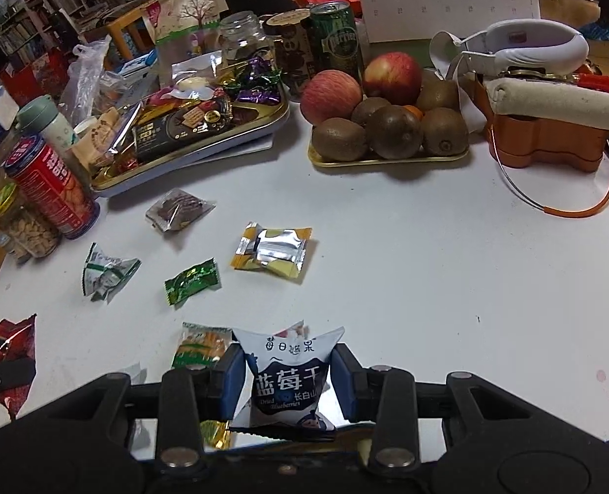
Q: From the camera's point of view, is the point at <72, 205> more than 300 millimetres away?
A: Yes
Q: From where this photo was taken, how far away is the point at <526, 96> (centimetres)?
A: 30 centimetres
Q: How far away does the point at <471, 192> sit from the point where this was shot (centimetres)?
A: 36 centimetres
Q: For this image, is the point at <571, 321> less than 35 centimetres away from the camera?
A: Yes
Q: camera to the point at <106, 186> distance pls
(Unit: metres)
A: 0.45 metres
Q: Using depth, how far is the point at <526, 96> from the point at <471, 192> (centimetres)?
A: 12 centimetres
